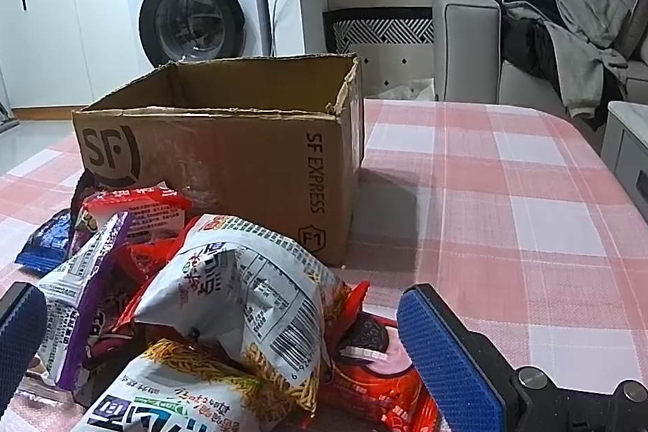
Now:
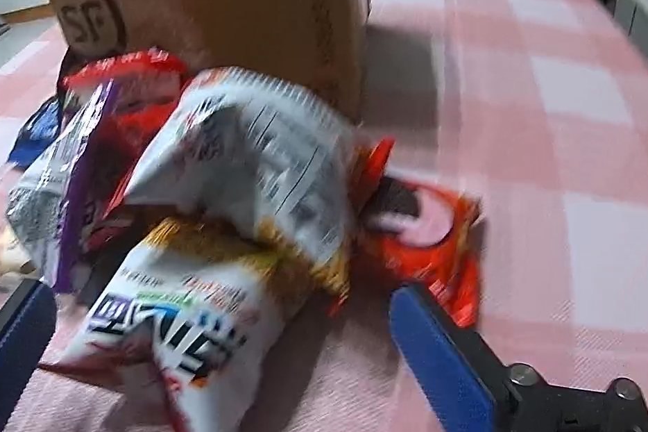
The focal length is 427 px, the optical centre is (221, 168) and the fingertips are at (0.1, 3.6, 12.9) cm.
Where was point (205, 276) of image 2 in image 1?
[194, 389]
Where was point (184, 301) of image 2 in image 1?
[175, 408]
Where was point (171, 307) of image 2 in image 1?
[164, 412]
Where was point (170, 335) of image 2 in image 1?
out of view
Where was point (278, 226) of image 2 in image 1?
[261, 353]
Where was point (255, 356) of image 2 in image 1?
out of view
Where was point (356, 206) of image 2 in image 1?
[331, 340]
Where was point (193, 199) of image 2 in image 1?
[191, 325]
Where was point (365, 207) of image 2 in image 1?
[340, 340]
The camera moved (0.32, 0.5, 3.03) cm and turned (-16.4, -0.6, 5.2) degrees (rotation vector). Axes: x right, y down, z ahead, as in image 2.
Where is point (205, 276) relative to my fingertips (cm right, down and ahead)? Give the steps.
Same point in image 1: (194, 389)
Lens distortion: too large to triangulate
Estimated depth ≈ 14.9 cm
Right of the camera = (x − centre x) × depth / focal length = (205 − 221) × 14.9 / 427 = -0.6 cm
Down from the camera = (y − centre y) × depth / focal length = (276 − 168) × 14.9 / 427 = 3.8 cm
Offset = (right, down, depth) − fingertips = (-0.6, 3.8, 14.9) − (0.1, 3.6, 12.9) = (-0.7, 0.2, 2.0) cm
Between the fingers? no
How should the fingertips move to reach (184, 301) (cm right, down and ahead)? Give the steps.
Same point in image 1: (175, 408)
Lens distortion: too large to triangulate
Estimated depth ≈ 13.9 cm
Right of the camera ≈ -1.3 cm
Down from the camera ≈ 4.5 cm
Offset = (right, down, depth) − fingertips = (-1.3, 4.5, 13.9) − (0.1, 3.6, 12.9) = (-1.4, 0.9, 1.0) cm
Between the fingers? maybe
